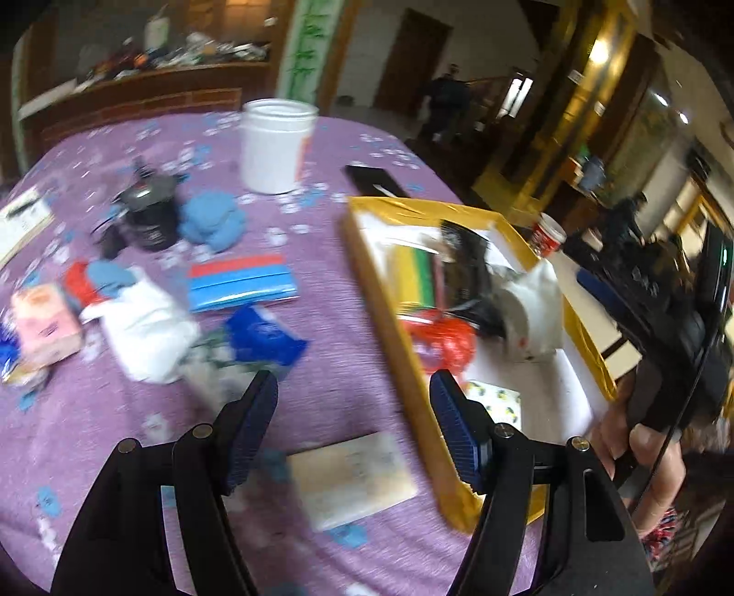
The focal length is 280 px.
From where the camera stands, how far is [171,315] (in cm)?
16.9

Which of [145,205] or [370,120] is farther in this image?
[370,120]

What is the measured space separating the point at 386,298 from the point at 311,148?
1.203ft

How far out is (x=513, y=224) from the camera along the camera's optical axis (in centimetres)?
190.0

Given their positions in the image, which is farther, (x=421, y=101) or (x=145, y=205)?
(x=421, y=101)

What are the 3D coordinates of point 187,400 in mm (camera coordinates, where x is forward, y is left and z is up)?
(153, 107, -65)

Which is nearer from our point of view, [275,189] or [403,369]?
[403,369]

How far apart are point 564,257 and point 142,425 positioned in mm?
3255

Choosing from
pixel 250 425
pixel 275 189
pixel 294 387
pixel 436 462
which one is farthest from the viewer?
pixel 275 189

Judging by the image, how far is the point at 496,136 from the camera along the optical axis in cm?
245.6

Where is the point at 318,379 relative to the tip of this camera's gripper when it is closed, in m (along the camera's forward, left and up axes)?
(0.061, 0.023, -0.020)

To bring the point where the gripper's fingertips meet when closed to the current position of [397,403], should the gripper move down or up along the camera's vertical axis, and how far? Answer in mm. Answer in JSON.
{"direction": "down", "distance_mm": 39}

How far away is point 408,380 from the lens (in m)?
0.182

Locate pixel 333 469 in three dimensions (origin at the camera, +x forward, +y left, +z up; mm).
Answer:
(132, 10, -91)

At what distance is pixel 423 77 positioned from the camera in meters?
3.611

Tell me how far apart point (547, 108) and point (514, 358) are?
81.24 inches

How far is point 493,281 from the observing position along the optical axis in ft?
0.842

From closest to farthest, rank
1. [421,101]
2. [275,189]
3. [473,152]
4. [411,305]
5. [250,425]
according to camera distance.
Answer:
[250,425]
[411,305]
[275,189]
[473,152]
[421,101]

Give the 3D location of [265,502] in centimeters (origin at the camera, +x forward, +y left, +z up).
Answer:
(12.9, 5.0, -11.8)

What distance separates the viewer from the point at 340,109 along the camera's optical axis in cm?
340.6

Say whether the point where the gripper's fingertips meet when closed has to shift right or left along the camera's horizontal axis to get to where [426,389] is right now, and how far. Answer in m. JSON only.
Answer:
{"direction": "right", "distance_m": 0.045}

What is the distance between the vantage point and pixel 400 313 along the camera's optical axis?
0.242m

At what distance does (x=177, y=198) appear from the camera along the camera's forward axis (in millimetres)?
212

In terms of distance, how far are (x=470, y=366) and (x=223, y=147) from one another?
18.16 inches

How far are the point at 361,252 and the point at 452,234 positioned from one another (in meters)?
0.110

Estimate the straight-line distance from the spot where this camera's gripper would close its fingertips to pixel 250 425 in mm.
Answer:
60

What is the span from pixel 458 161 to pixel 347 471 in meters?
3.022
